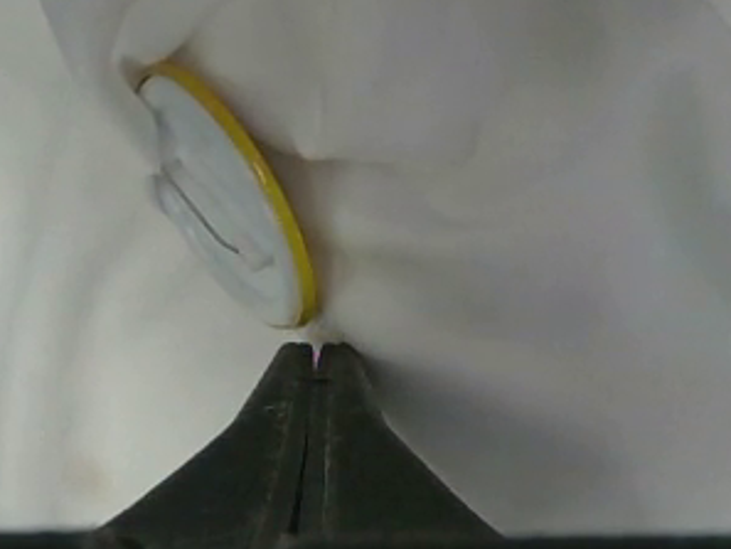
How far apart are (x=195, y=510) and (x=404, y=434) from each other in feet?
0.262

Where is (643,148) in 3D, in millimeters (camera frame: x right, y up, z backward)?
(38, 17, -133)

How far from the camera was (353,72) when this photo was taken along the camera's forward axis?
0.123 meters

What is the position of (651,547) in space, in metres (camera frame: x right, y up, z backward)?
(0.010, -0.010, -0.034)

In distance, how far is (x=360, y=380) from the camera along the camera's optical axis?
0.128 metres

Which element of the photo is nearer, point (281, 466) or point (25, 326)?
point (281, 466)

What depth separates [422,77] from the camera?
0.126 m

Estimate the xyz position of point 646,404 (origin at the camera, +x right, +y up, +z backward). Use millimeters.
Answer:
(43, -20, -148)

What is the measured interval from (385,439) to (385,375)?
5.3cm

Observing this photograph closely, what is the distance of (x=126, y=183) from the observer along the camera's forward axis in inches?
6.49

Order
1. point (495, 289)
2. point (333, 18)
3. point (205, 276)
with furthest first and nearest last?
point (205, 276) → point (495, 289) → point (333, 18)

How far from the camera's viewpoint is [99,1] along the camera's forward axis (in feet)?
0.430

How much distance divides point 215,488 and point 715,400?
8.5 centimetres

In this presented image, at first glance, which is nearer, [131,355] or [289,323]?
[289,323]

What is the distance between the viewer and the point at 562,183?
13.7cm

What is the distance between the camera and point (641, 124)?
132 mm

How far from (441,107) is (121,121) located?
5.0cm

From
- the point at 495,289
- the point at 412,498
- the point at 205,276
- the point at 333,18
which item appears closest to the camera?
the point at 412,498

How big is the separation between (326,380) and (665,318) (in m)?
0.052

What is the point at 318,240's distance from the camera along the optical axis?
147mm

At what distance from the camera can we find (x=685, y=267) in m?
0.138

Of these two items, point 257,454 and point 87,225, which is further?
point 87,225

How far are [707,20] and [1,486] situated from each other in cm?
16.6
